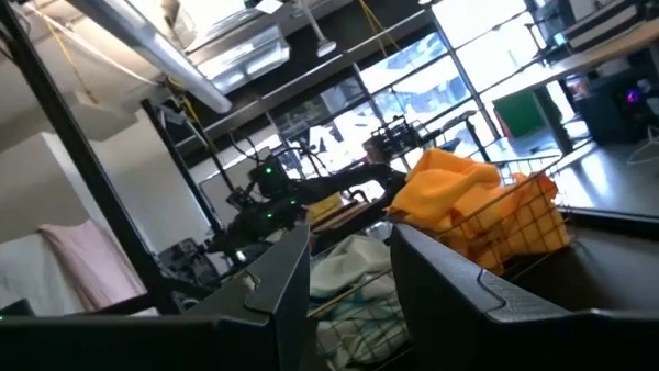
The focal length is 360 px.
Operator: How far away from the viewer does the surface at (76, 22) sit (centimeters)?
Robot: 294.8 centimeters
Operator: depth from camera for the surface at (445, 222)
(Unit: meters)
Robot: 0.504 meters
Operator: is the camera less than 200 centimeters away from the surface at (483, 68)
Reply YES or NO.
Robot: NO
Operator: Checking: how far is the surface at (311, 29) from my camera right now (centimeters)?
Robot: 483.1 centimeters
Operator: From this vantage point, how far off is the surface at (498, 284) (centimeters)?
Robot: 6.9 centimeters
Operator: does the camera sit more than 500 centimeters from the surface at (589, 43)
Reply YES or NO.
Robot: NO
